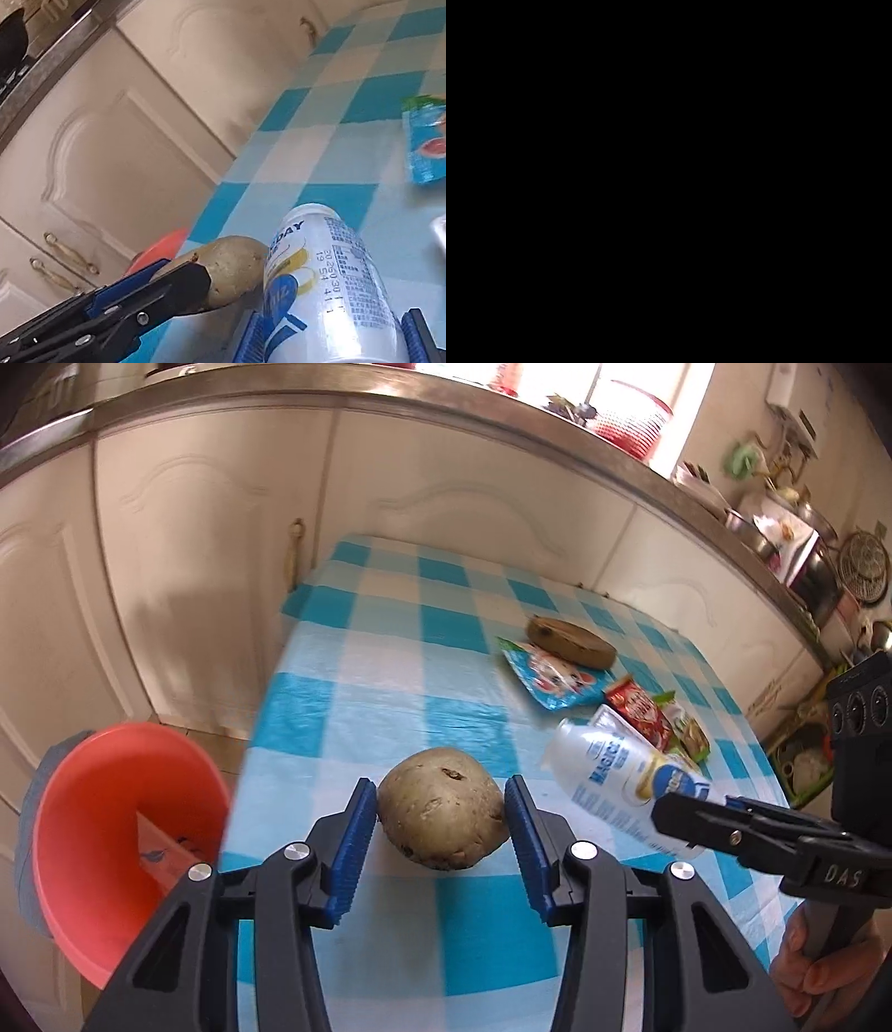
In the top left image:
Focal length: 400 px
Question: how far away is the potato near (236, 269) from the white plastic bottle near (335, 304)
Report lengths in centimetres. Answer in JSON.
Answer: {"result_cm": 10.1}

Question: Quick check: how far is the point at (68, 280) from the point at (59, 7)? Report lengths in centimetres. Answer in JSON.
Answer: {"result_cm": 74.9}

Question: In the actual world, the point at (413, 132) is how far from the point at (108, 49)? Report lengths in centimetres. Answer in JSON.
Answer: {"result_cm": 67.5}

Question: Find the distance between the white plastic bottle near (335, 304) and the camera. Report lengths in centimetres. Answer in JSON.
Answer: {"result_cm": 9.7}

